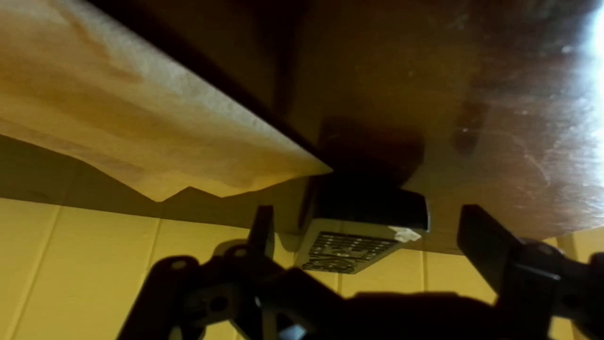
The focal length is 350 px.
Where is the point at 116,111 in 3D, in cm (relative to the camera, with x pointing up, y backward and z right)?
(2.3, -13.1, -7.1)

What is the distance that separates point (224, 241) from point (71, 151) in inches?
5.96

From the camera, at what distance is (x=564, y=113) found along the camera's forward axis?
0.109 m

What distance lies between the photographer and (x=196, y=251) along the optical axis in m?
0.293

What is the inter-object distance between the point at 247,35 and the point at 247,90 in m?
0.026

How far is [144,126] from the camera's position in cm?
14.0

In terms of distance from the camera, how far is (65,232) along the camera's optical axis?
288 mm

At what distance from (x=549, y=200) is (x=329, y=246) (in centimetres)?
11.7

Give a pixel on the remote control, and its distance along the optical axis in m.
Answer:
(363, 205), 0.161 m

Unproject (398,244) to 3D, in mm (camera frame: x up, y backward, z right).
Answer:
(-39, -186, 50)

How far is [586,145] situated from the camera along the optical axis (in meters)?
0.125

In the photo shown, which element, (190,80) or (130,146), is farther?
(130,146)

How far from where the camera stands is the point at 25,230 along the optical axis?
11.17 inches

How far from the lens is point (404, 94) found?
0.109 metres

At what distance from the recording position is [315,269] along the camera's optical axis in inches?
11.24

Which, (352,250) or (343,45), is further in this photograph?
(352,250)

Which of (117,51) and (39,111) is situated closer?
(117,51)

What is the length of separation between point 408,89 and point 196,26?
64 millimetres
